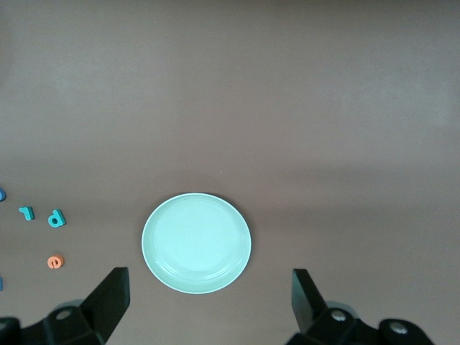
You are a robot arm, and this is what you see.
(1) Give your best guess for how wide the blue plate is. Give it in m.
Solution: Looks like 0.197 m.
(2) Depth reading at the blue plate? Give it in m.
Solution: It's roughly 0.523 m from the lens.
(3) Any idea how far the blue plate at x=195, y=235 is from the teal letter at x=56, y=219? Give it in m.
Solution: That's roughly 0.263 m.
